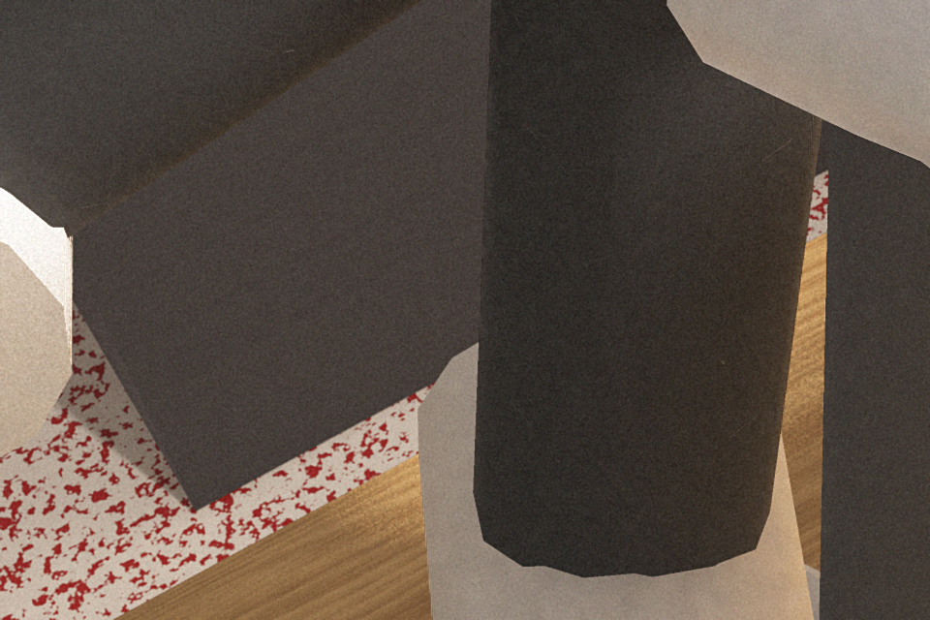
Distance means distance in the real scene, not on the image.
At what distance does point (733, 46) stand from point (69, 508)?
57.94 inches

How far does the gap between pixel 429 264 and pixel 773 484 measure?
1.02m

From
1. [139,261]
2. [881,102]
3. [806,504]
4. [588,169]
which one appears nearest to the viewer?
[881,102]

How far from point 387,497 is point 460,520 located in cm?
21.0

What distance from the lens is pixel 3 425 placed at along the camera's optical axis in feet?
2.93

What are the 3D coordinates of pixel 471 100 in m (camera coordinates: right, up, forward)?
(0.003, 0.114, 1.963)

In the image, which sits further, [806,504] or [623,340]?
[806,504]

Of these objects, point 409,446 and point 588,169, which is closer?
point 588,169

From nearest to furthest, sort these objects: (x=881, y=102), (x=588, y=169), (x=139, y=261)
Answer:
(x=881, y=102) → (x=588, y=169) → (x=139, y=261)

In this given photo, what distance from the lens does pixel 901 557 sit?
0.71 meters

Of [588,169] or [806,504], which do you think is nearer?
[588,169]

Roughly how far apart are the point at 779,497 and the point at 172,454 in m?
1.03

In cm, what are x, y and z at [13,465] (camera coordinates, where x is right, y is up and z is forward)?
(-26.6, -9.2, 213.3)

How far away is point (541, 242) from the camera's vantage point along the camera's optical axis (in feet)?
2.96

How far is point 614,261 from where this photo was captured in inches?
35.15

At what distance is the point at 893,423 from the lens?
2.271 ft

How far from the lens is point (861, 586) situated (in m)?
0.72

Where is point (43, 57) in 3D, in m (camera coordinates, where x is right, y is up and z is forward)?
(-0.097, 0.058, 0.834)

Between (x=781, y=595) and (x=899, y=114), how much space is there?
1.254 feet

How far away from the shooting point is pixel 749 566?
1001mm

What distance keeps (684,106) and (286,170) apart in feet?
3.59

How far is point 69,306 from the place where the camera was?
2.903 ft

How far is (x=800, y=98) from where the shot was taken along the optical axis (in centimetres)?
66.5
